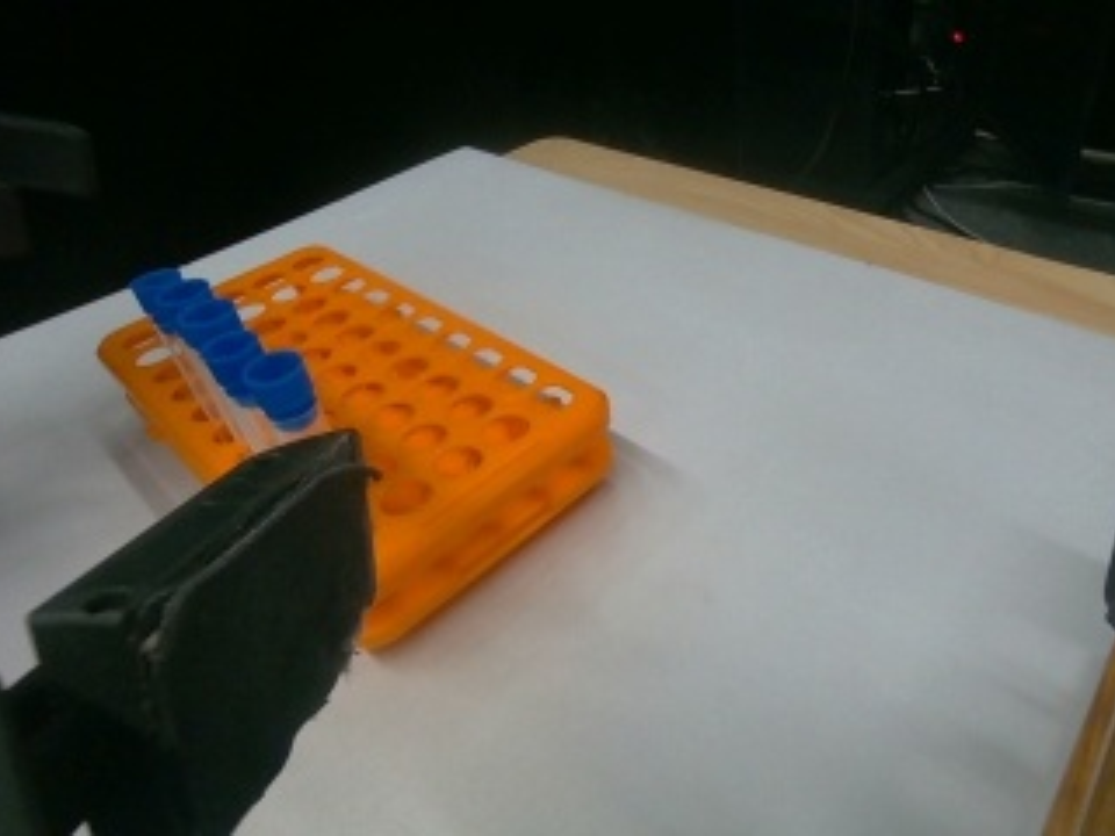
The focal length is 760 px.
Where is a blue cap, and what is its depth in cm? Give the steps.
Position in the image: (273, 374)
Edge pixels: (265, 353), (301, 425)
Apparent size = √((301 - 265)² + (425 - 353)²) = 80 px
Physical size ≈ 2.2 cm
Distance from the camera = focal length × physical size / apparent size = 760 × 2.2 / 80 = 20.9 cm
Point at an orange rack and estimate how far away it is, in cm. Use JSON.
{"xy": [479, 423], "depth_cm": 28.9}
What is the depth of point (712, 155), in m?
1.651
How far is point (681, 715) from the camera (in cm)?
24.1
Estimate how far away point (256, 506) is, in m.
0.068
